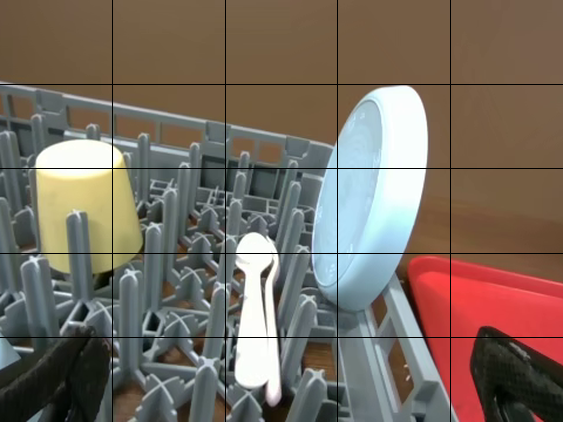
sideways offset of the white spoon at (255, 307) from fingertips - left 2.6 cm
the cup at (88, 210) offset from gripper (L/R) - left 14.0 cm
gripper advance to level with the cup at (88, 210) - 16.6 cm
